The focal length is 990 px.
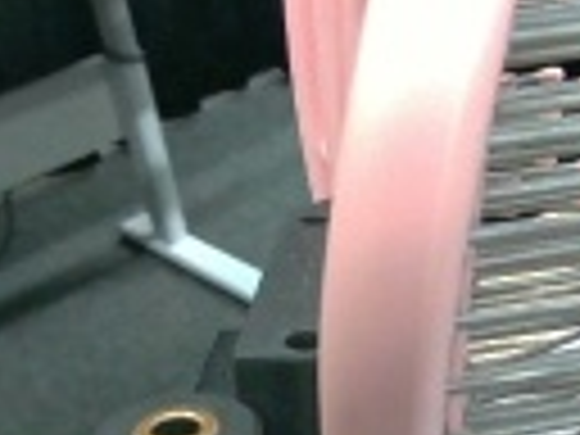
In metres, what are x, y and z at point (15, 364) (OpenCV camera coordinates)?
(-0.452, 0.252, 1.729)

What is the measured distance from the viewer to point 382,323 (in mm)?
66

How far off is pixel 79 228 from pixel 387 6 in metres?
2.109

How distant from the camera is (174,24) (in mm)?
2383

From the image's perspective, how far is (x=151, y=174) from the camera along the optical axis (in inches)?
73.31

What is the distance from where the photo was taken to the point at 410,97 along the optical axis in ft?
0.208

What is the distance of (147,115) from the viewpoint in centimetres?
180.9

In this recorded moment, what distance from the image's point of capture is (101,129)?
1.834m

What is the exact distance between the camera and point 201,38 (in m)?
2.443

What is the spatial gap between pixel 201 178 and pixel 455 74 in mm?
2185

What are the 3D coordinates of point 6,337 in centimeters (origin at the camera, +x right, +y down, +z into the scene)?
(-48.6, 21.5, 180.7)

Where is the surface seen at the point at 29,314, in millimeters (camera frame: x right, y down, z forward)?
(-458, 180, 1855)

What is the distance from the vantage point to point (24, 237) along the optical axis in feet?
6.961

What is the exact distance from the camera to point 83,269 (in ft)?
6.487
